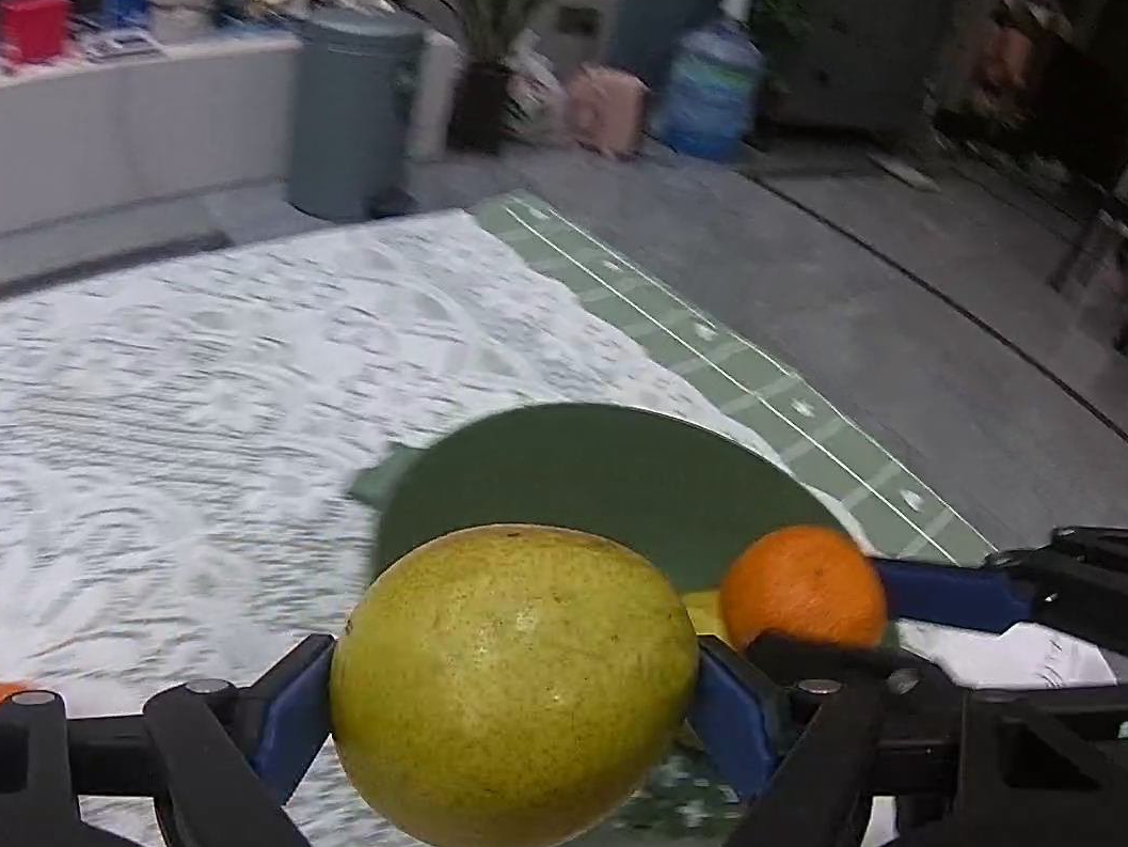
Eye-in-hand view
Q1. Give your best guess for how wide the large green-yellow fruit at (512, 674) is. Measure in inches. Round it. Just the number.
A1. 2

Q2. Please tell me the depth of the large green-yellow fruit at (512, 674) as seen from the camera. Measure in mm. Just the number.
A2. 121

